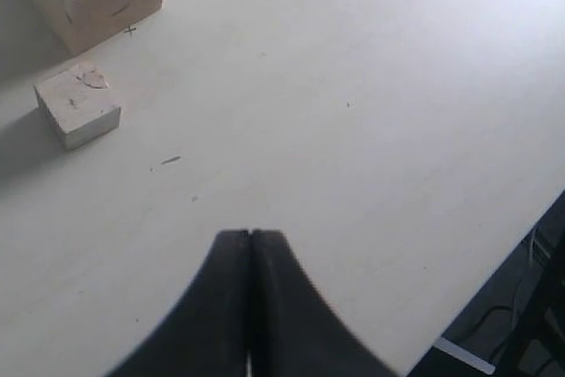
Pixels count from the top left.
1. Can I get the width of the smallest cube at (77, 98)?
A) 0.5 inches
B) 1.6 inches
C) 0.9 inches
B
2. Depth reading at the smallest cube at (77, 98)?
A) 53.3 inches
B) 7.6 inches
C) 14.6 inches
D) 27.9 inches
C
